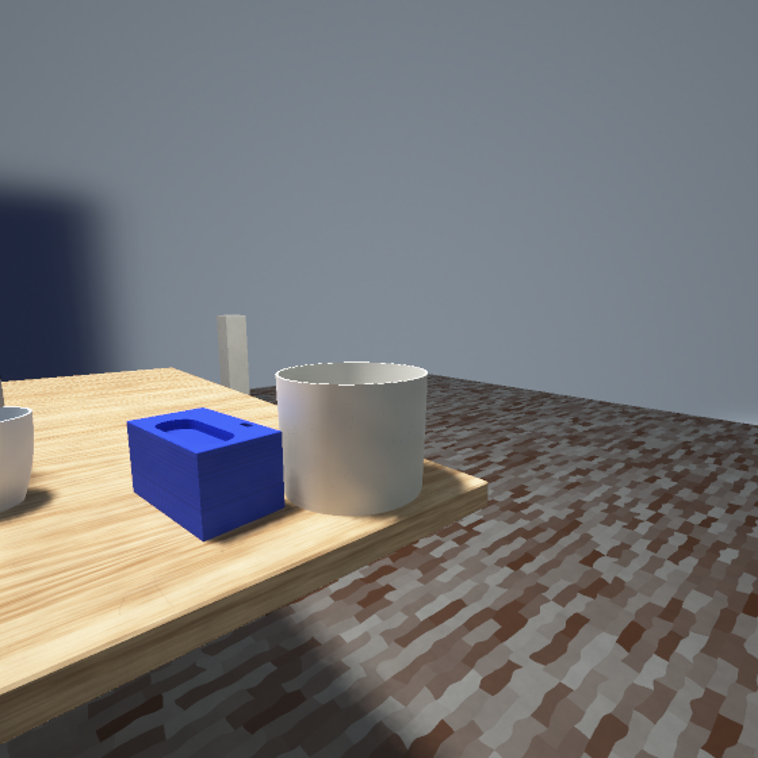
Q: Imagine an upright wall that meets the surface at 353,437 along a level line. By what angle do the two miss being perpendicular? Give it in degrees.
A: 88
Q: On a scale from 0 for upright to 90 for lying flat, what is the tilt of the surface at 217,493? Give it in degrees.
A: 0
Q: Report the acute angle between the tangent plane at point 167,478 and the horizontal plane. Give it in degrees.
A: 90
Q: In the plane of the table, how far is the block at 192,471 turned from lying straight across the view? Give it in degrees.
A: 41
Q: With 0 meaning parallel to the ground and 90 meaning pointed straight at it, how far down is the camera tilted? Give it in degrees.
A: 9
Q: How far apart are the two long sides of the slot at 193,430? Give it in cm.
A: 4
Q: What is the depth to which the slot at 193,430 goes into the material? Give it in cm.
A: 1
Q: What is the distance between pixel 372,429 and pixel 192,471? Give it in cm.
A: 15
